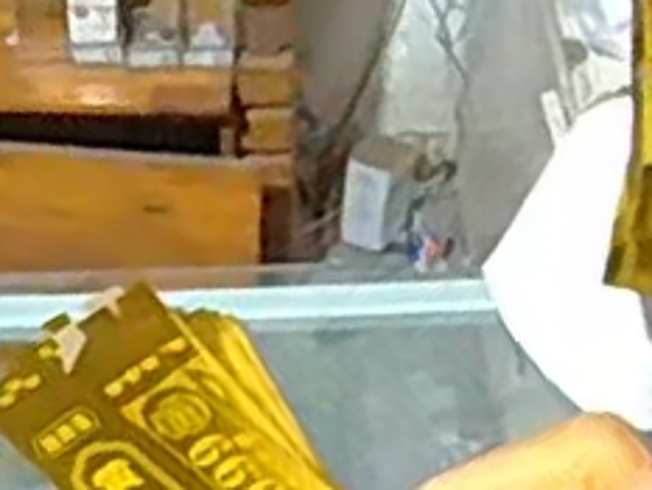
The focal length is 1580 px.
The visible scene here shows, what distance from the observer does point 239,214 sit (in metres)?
1.663

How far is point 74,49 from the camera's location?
1613 mm

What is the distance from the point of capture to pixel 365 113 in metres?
1.987

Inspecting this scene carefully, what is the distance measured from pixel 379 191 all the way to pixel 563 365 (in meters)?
1.175

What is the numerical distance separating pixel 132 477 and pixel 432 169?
1.391 metres

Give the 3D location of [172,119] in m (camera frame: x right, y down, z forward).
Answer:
(-0.160, -0.131, 1.639)

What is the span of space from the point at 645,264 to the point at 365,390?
1.171m

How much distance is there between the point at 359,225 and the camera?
1949mm

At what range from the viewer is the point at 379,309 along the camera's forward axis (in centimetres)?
80.2

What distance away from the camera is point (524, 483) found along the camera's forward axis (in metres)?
0.276

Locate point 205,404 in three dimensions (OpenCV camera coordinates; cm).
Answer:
(-5.2, 6.9, 68.6)

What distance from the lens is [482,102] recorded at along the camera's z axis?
197.0cm

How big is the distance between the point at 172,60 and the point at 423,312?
892 mm

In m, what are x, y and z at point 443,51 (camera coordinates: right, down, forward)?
(0.140, -0.233, 1.938)

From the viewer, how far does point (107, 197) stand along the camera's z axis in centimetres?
163.6

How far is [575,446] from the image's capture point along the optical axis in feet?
0.906

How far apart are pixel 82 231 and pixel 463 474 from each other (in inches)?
54.86

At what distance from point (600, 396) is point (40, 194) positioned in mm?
991
